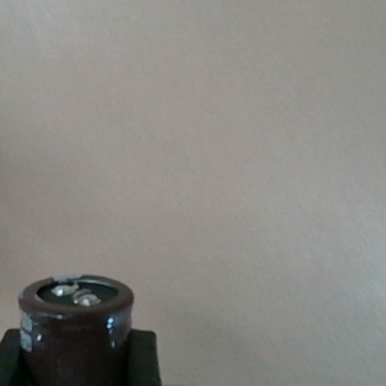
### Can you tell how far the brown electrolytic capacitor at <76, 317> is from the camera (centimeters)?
13.6

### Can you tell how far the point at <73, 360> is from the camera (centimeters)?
13.7

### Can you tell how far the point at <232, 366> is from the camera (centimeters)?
26.9

